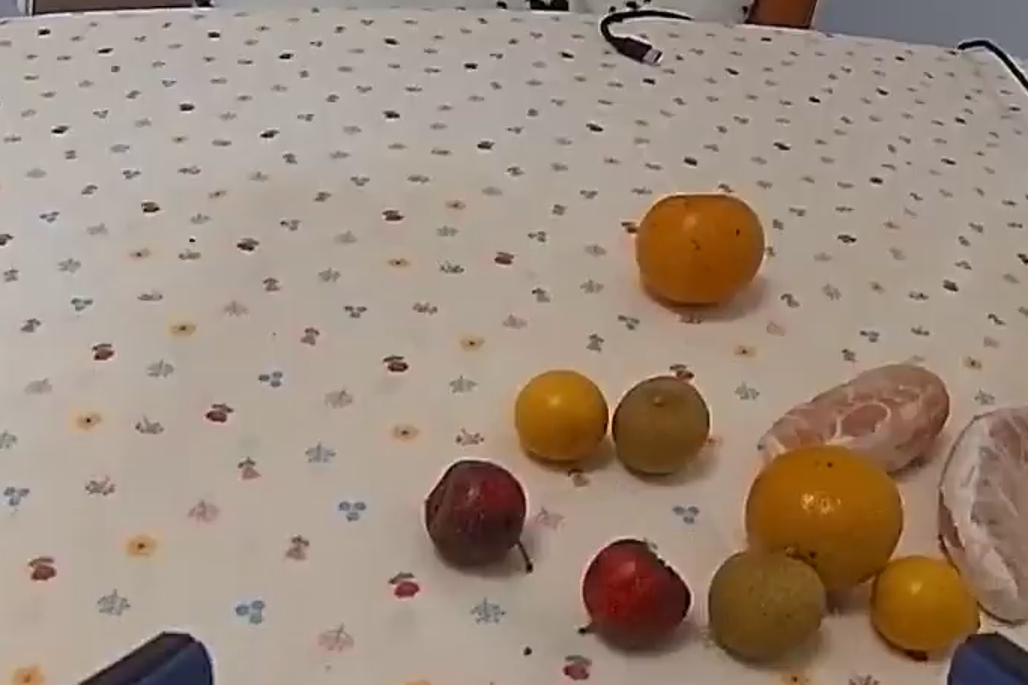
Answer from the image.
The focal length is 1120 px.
Input: To tow the large orange at pixel [702, 247] closer to the centre of the photo, which side of it should the rope be tied to, left or right?
[1] right
[2] left
Output: 2
Input: Was the camera aimed too far right to have the large orange at pixel [702, 247] centred?
[1] yes
[2] no
Output: 2
